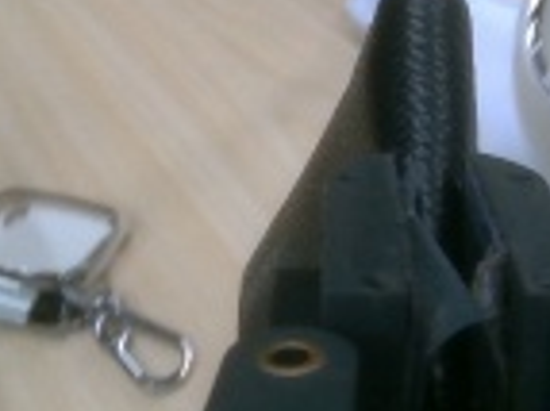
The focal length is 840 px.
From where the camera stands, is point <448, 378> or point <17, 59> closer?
Point <448, 378>
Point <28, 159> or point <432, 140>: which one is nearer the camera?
Point <432, 140>
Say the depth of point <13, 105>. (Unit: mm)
426 mm
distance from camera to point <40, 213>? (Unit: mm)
359 mm
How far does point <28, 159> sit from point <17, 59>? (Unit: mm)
75 mm
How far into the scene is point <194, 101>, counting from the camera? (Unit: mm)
386 mm
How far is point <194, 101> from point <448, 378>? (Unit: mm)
308 mm
